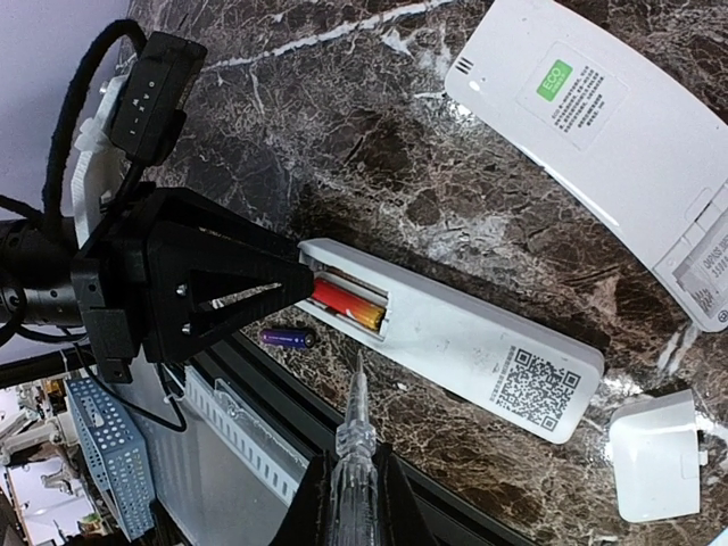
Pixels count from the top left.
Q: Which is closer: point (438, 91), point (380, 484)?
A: point (380, 484)
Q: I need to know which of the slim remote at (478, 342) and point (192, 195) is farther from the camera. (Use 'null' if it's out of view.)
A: point (192, 195)
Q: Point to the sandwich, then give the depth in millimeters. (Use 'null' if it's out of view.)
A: null
